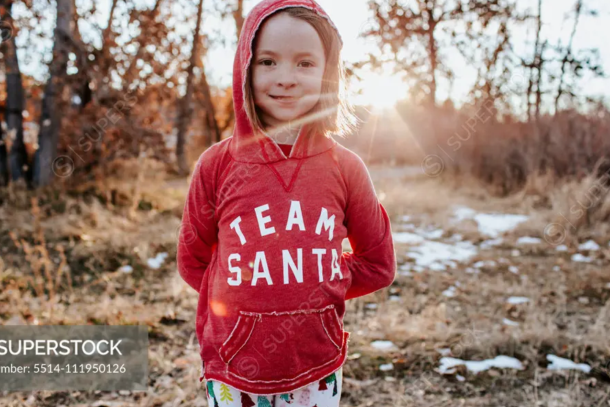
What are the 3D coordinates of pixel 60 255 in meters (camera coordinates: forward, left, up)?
(4.65, 2.46, -0.52)

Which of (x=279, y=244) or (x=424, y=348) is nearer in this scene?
(x=279, y=244)

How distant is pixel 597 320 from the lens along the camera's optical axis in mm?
3238

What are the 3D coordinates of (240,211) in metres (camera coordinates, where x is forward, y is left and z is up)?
(1.34, 0.19, -0.02)

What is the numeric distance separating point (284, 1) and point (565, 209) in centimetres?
657

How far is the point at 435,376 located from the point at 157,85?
6103mm

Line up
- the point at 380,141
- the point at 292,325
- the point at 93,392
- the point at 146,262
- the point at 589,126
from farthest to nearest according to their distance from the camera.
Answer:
the point at 380,141 → the point at 589,126 → the point at 146,262 → the point at 93,392 → the point at 292,325

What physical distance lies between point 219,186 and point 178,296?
2.59m

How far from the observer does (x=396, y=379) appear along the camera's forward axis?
2739mm

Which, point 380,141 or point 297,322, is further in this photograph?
point 380,141

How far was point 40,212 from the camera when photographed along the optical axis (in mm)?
5761

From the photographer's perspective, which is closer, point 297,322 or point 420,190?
point 297,322

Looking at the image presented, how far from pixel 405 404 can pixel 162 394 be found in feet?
4.28

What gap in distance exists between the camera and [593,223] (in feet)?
20.8

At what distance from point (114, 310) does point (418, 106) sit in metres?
14.2

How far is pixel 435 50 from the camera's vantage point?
1194 centimetres

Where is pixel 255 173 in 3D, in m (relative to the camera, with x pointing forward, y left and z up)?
(1.37, 0.15, 0.09)

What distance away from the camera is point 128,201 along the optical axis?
7.07 metres

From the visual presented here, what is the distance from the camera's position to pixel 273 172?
1361mm

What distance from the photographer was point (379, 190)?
945 centimetres

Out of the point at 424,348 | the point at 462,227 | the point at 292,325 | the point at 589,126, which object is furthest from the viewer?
the point at 589,126

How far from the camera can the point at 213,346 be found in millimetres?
1322

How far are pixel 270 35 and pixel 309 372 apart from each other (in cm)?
96
